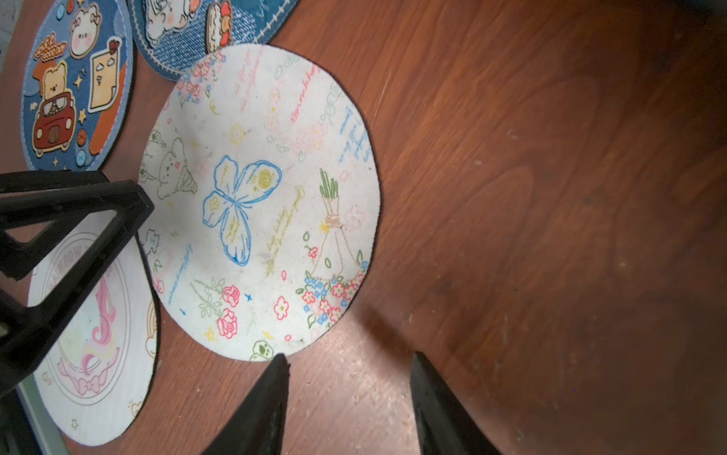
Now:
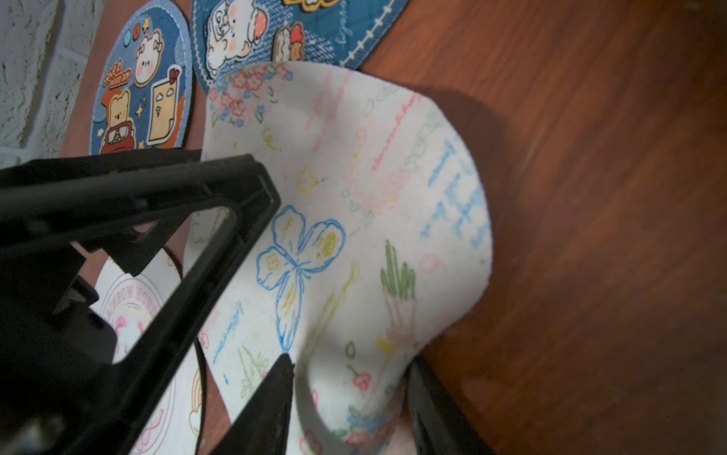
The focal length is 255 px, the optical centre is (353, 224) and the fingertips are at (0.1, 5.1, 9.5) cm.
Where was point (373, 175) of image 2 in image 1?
[293, 125]
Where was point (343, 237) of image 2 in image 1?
[279, 172]
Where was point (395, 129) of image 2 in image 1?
[304, 92]
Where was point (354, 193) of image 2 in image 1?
[278, 138]
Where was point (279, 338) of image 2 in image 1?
[231, 259]
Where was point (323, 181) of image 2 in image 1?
[249, 132]
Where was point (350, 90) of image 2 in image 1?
[263, 60]
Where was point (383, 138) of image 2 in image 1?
[295, 97]
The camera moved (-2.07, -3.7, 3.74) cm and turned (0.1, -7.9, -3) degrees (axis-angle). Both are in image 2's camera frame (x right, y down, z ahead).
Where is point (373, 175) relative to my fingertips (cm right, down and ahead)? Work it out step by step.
In image 1: (293, 125)
Lens distortion: small, but non-square pixels can throw off triangulation
Depth by eye: about 9.6 cm
Right of the camera = (x - centre x) * depth / focal length = (373 - 353) * 9.6 / 255 = 0.8 cm
Down from the camera = (y - centre y) * depth / focal length = (175 - 224) * 9.6 / 255 = -1.8 cm
From the fingertips = (right, down, depth) - fingertips = (0.8, -1.8, 9.6) - (0.1, 5.1, 9.5) = (0.7, -6.9, 0.1) cm
Would closing now pinch that exact spot? no
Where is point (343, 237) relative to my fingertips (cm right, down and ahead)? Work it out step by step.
In image 1: (279, 172)
Lens distortion: small, but non-square pixels can throw off triangulation
Depth by eye: about 10.0 cm
Right of the camera = (x - centre x) * depth / focal length = (343 - 353) * 10.0 / 255 = -0.4 cm
Down from the camera = (y - centre y) * depth / focal length = (237 - 224) * 10.0 / 255 = 0.5 cm
From the fingertips = (right, down, depth) - fingertips = (-0.4, 0.5, 10.0) - (0.1, 5.1, 9.5) = (-0.5, -4.6, 0.5) cm
Would closing now pinch that exact spot? no
